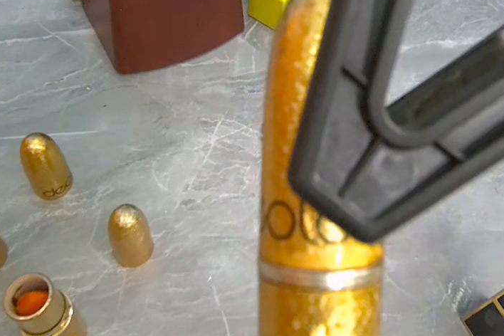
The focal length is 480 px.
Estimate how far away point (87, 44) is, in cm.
31.6
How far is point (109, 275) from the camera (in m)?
0.24
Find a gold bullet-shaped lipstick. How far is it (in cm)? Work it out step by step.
Position in the image: (320, 273)
Edge pixels: (260, 256), (382, 257)
Size in the image = √((382 - 260)² + (257 - 256)²) = 122 px
Real size ≈ 1.8 cm
Depth = focal length · real size / size in the image = 480 · 1.8 / 122 = 7.1 cm
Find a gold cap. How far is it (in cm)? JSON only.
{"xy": [40, 154], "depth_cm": 23.2}
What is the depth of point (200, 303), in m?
0.24
